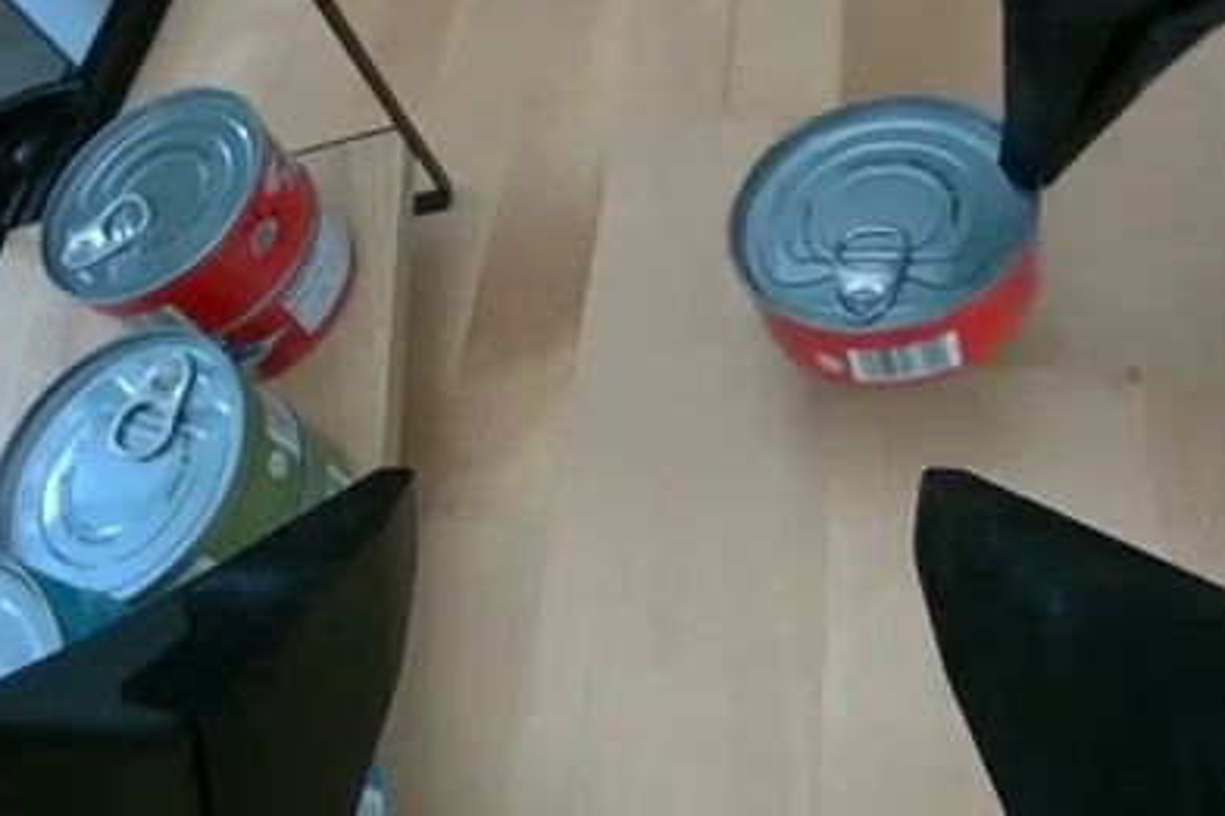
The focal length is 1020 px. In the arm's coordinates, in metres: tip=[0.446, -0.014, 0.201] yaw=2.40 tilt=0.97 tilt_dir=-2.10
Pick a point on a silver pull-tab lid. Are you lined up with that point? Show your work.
Silver pull-tab lid: pixel (885, 236)
Where the gripper would land if lowered vertically: (852, 812)
Offset right in the picture ≈ 0.036 m
Offset up in the picture ≈ 0.133 m
Picture right, in the arm's axes = (cos(yaw), sin(yaw)) = (cos(2.40), sin(2.40)) = (-0.737, 0.675)
Picture up, in the arm's axes = (-sin(yaw), cos(yaw)) = (-0.675, -0.737)
Move = offset right · picture right + offset up · picture up = 0.036 · (-0.737, 0.675) + 0.133 · (-0.675, -0.737) = (-0.116, -0.074) m
Goal = tip + move = (0.446, -0.014) + (-0.116, -0.074) = (0.330, -0.088) m
Length of the move = √((-0.116)² + (-0.074)²) = 0.138 m
Lined up (within 0.02 m)? 0.138 ≥ 0.02, so no
